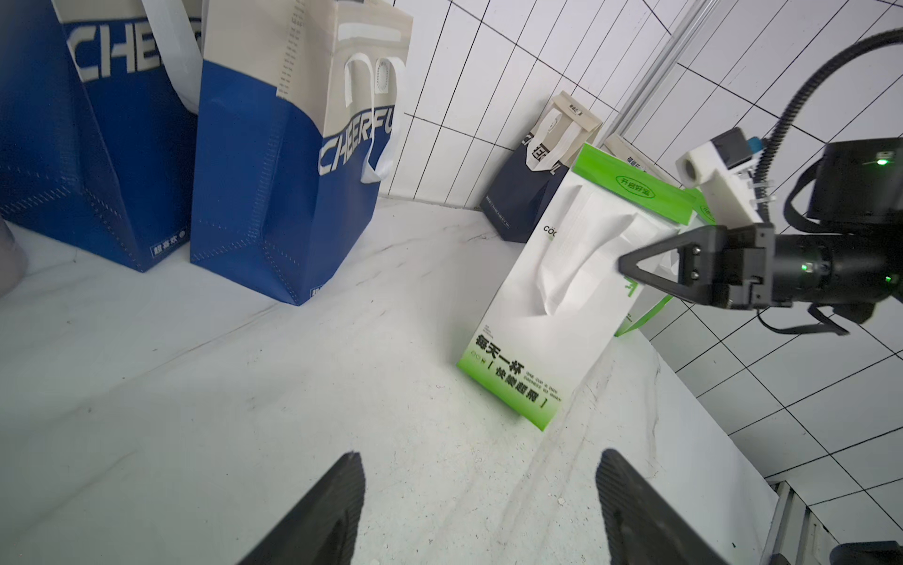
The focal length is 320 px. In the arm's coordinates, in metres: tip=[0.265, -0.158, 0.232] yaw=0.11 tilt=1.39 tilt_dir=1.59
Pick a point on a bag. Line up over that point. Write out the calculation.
Bag: pixel (547, 304)
Going straight down, the gripper lands: below the picture
Gap right in the picture ≈ 0.130 m
Gap up in the picture ≈ 0.204 m
Picture right, in the arm's axes = (cos(yaw), sin(yaw)) = (cos(0.11), sin(0.11)) = (0.994, 0.110)
Picture up, in the arm's axes = (-sin(yaw), cos(yaw)) = (-0.110, 0.994)
Move = gap right × picture right + gap up × picture up = 0.130 × (0.994, 0.110) + 0.204 × (-0.110, 0.994) = (0.107, 0.217) m
Target = tip + move = (0.265, -0.158) + (0.107, 0.217) = (0.372, 0.059) m
Distance to move = √(0.107² + 0.217²) = 0.242 m
Lined up before moving (within 0.02 m)? 0.242 ≥ 0.02, so no
